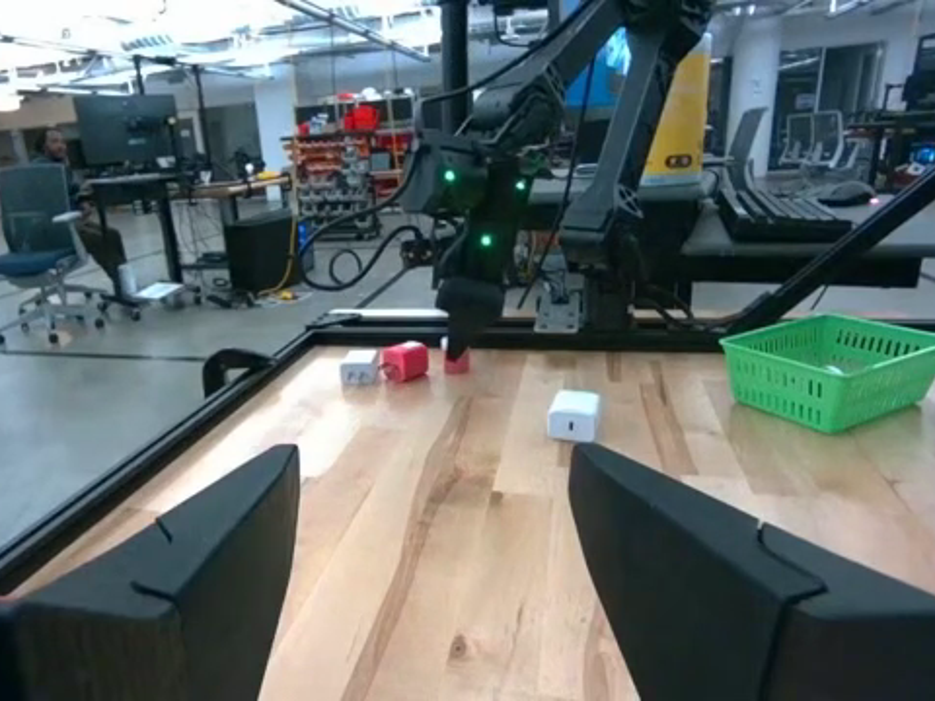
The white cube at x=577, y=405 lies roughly 44 cm from the fingertips.
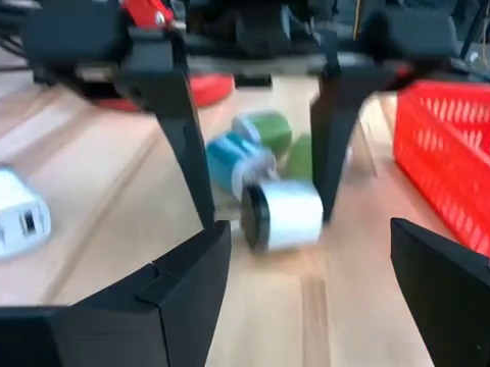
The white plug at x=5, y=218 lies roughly 13 cm from the fingertips.
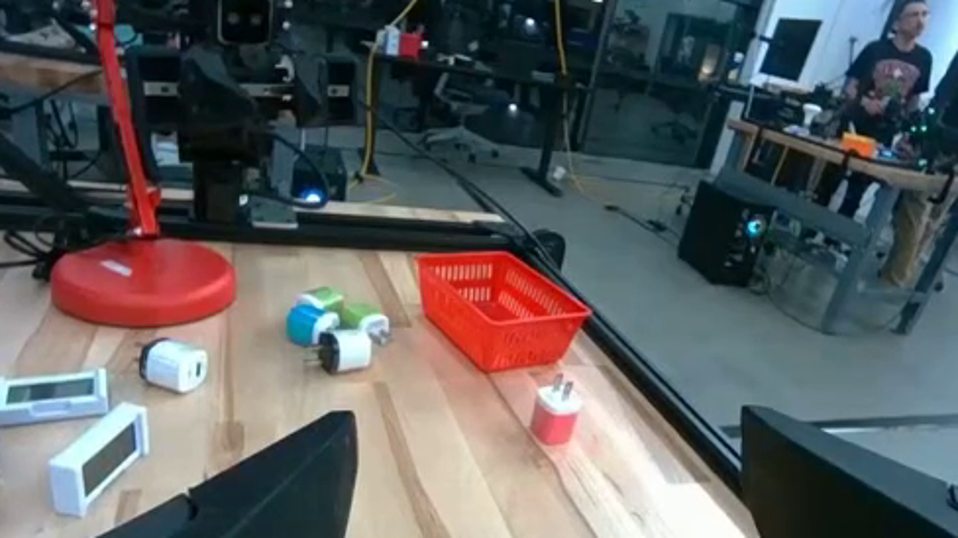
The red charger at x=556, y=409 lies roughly 37 cm from the fingertips.
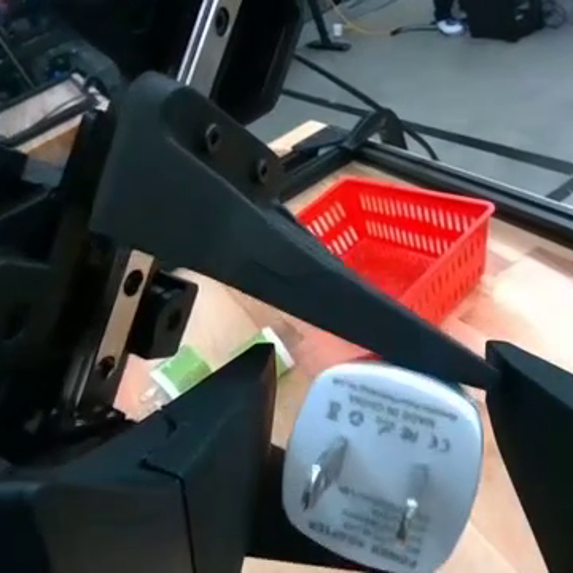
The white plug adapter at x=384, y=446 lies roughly 3 cm from the fingertips.
